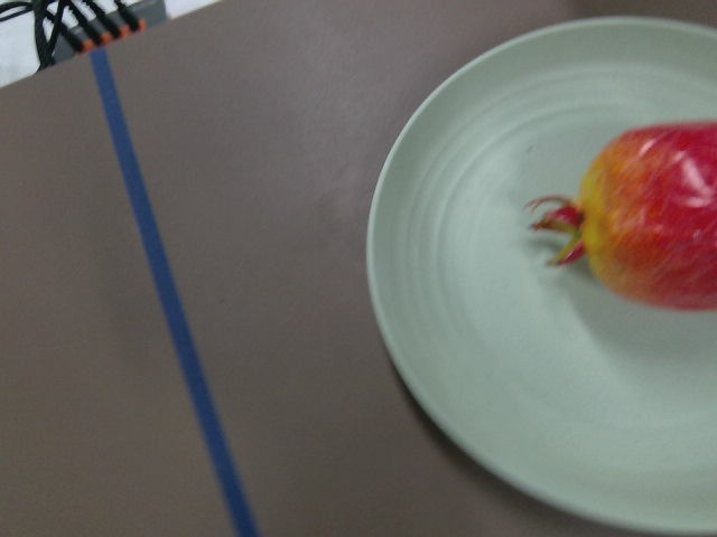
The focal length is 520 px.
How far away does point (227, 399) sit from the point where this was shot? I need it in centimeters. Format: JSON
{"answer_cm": 24.7}
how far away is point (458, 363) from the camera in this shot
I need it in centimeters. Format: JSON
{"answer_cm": 23.7}
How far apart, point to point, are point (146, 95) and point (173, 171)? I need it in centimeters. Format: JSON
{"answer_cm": 5.0}
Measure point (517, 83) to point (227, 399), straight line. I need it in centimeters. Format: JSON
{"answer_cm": 20.7}
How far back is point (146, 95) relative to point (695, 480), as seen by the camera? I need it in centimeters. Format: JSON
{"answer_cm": 7.5}
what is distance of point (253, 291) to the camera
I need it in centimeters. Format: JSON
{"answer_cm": 25.6}
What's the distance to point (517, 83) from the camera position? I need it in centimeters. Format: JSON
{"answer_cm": 25.1}
